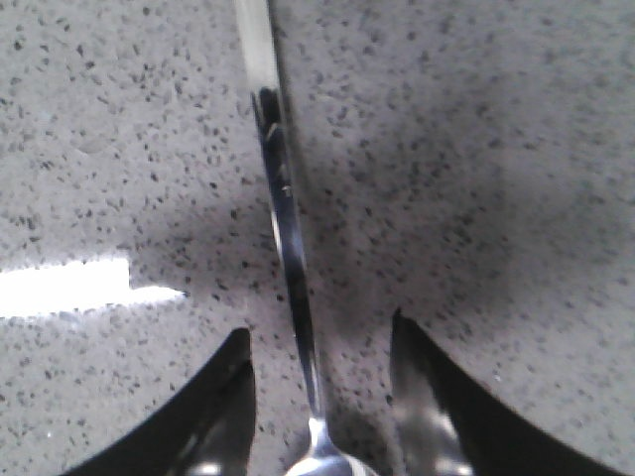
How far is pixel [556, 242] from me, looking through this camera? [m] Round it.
~0.15 metres
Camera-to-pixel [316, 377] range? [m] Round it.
~0.15 metres
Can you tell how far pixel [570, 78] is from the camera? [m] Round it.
~0.14 metres
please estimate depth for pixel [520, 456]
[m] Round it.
~0.06 metres
